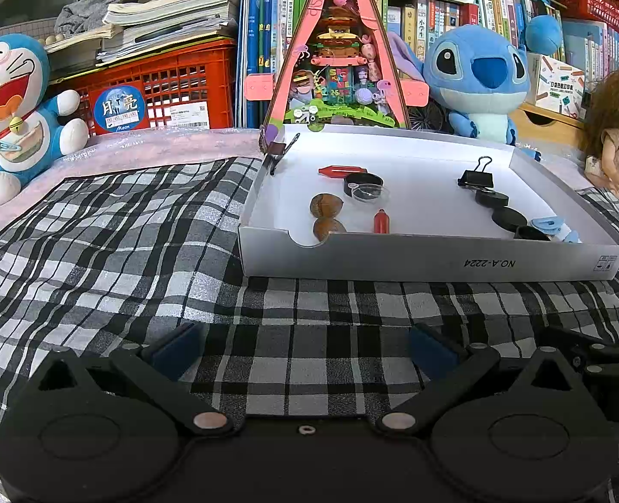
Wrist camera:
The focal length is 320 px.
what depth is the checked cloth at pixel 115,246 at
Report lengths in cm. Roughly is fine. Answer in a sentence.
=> It's 21 centimeters away.
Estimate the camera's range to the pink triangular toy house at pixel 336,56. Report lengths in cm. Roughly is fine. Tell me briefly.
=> Somewhere near 32 centimeters.
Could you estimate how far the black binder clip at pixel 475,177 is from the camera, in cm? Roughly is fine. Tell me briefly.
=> Roughly 28 centimeters.
